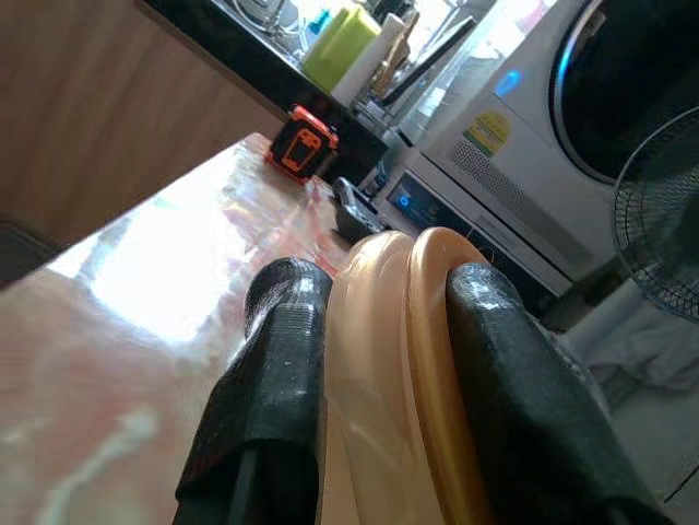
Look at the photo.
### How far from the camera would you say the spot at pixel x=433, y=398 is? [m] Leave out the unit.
0.064

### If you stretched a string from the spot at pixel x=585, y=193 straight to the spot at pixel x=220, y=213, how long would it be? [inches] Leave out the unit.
31.6

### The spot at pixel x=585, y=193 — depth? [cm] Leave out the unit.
93.1

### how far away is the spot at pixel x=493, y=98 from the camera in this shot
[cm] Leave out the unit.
86.4

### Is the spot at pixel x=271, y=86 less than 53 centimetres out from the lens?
No.

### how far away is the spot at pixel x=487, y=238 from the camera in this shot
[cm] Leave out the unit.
101.5

